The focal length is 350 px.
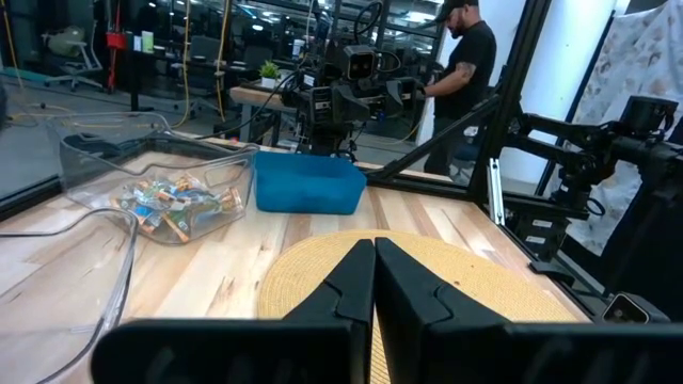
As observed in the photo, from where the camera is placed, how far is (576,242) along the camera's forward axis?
2.512 m

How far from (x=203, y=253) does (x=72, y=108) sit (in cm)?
355.1

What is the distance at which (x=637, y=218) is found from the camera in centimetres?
207.9

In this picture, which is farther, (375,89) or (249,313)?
(375,89)

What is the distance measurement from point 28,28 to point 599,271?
17.348 ft

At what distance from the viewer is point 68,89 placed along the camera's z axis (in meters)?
3.474

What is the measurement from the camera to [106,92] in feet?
11.545

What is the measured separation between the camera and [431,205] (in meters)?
0.725

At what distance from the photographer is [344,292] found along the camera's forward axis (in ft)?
0.228

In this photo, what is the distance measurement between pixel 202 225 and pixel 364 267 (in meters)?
0.416

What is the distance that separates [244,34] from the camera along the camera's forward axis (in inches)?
117.95

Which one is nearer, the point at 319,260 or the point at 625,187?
the point at 319,260

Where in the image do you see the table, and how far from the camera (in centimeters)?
[427, 222], 63.4 centimeters

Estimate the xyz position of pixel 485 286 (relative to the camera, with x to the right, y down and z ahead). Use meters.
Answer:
(0.188, 0.121, 0.458)

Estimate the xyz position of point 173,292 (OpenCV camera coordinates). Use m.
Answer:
(-0.172, 0.098, 0.346)

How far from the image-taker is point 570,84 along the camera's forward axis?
2.779 m

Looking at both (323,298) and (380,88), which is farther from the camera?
(380,88)

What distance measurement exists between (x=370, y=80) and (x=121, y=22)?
3.578 m
